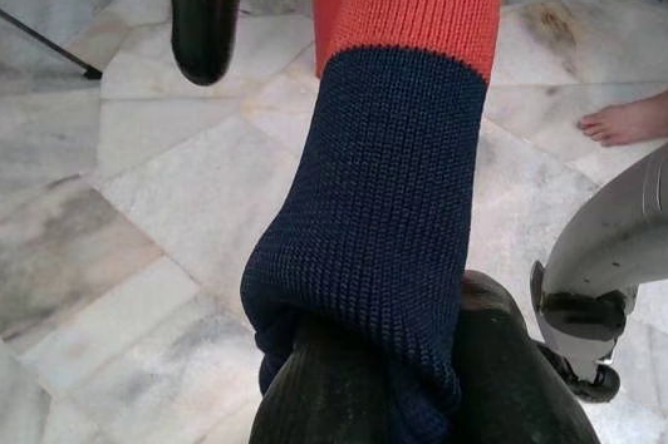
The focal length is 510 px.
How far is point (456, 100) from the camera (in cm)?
7.8
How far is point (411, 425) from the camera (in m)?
0.059
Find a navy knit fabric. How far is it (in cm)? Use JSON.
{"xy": [362, 250], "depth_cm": 6.4}
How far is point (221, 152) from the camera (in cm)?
100.5
